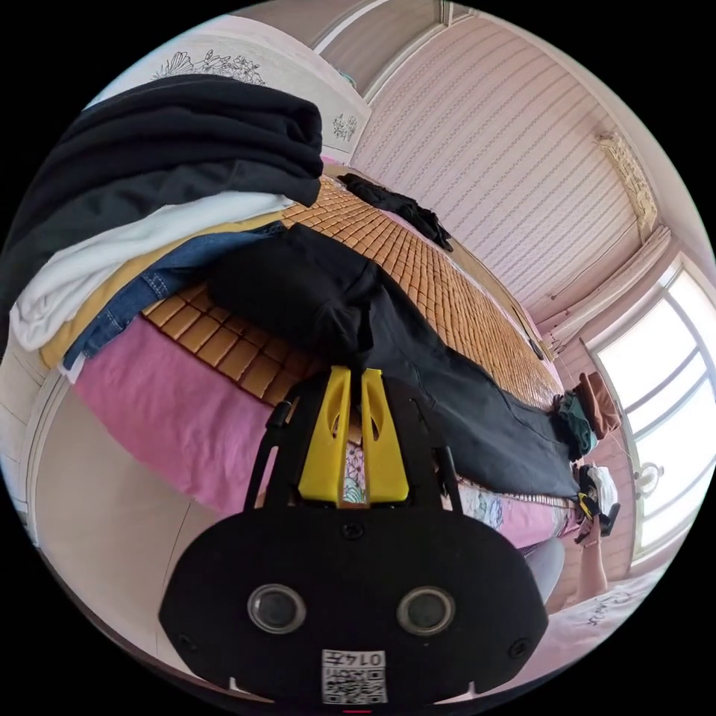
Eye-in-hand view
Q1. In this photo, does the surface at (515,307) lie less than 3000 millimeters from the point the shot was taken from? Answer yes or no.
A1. Yes

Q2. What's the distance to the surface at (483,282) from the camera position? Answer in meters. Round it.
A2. 1.20 meters

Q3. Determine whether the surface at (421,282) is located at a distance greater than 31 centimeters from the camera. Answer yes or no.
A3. Yes

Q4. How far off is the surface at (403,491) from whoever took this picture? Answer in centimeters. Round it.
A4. 6 centimeters

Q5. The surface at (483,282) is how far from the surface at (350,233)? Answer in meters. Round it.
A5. 1.13 meters

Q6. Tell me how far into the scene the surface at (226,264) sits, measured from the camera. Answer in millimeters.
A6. 178 millimeters

